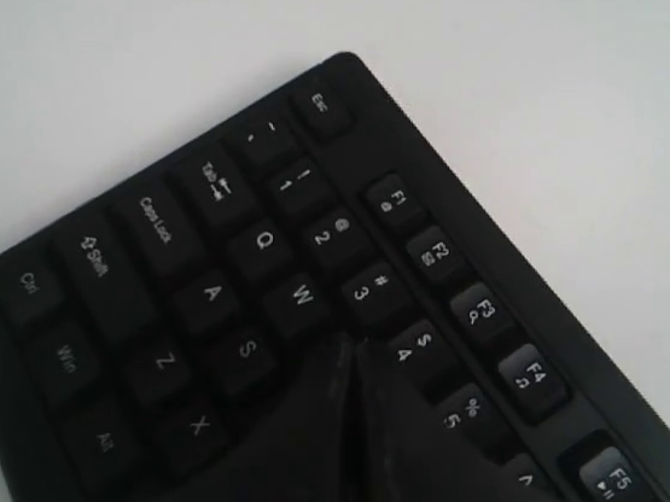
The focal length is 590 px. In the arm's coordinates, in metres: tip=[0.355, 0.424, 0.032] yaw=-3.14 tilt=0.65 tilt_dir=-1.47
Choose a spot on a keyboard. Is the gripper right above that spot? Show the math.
Keyboard: at (134, 338)
Spot straight below the gripper: (358, 418)
Gap right in the picture ≈ -0.058 m
Gap up in the picture ≈ 0.019 m
Picture right, in the arm's axes = (cos(yaw), sin(yaw)) = (cos(-3.14), sin(-3.14)) = (-1.000, -0.002)
Picture up, in the arm's axes = (-sin(yaw), cos(yaw)) = (0.002, -1.000)
Move = gap right * picture right + gap up * picture up = -0.058 * (-1.000, -0.002) + 0.019 * (0.002, -1.000) = (0.058, -0.019) m
Target = tip + move = (0.355, 0.424) + (0.058, -0.019) = (0.413, 0.405) m
Length of the move = sqrt(0.058^2 + (-0.019)^2) = 0.061 m
Lined up (within 0.02 m)? 0.061 >= 0.02, so no
